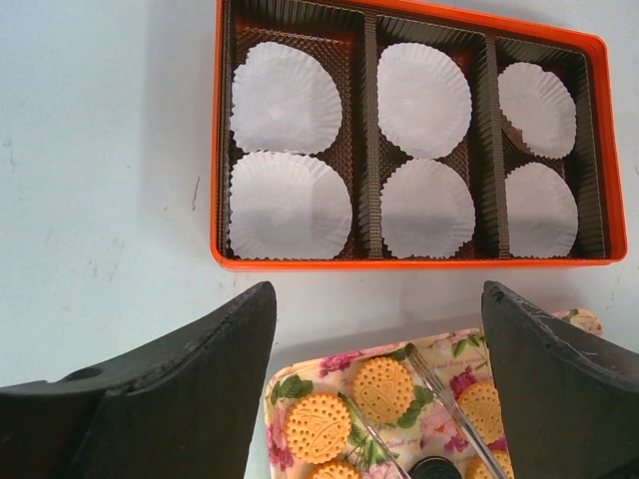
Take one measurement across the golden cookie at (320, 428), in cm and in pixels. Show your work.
Physical size ≈ 4.5 cm
Endpoints: (286, 428), (349, 428)
Size in the image = 349 - 286 = 63 px
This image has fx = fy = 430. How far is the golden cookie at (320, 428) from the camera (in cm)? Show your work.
Depth = focal length * physical size / size in the image = 430 * 4.5 / 63 = 30.7 cm
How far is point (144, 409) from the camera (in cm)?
6.8
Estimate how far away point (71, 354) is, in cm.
27.7
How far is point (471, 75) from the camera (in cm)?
37.0
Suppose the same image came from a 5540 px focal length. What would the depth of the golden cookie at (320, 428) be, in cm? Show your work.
Depth = focal length * physical size / size in the image = 5540 * 4.5 / 63 = 395.7 cm
